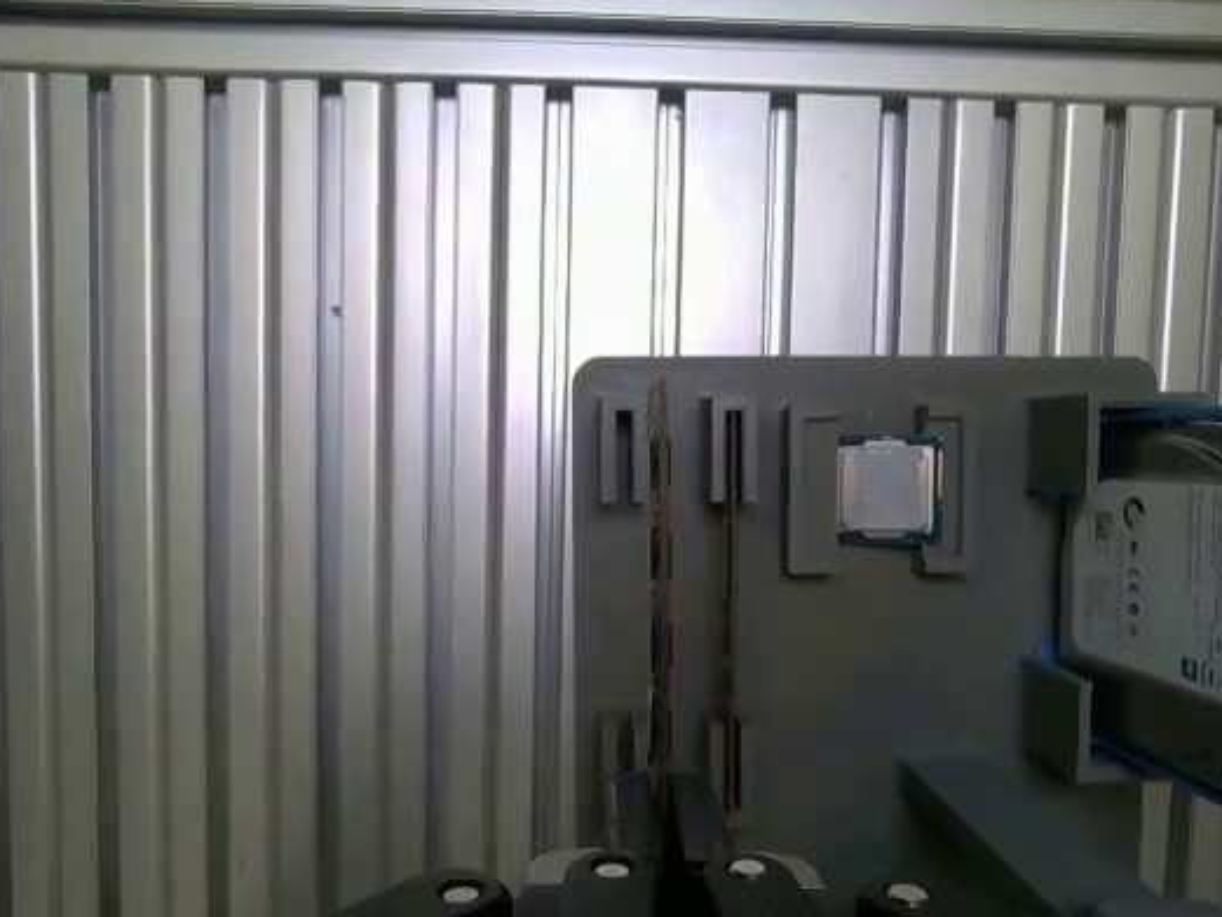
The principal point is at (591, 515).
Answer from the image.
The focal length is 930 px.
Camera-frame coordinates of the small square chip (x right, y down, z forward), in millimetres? (100, -13, 316)
